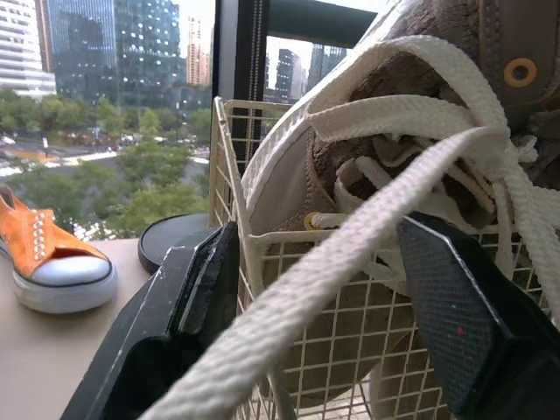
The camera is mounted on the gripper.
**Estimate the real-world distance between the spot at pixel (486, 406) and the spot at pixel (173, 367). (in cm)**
5.8 cm

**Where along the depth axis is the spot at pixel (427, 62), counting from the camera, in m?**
0.103 m

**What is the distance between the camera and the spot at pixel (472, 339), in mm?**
64 mm

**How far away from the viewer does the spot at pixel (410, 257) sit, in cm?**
9.1 cm

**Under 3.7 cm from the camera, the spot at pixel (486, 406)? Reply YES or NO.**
NO

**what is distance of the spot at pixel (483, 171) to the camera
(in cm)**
11.0 cm

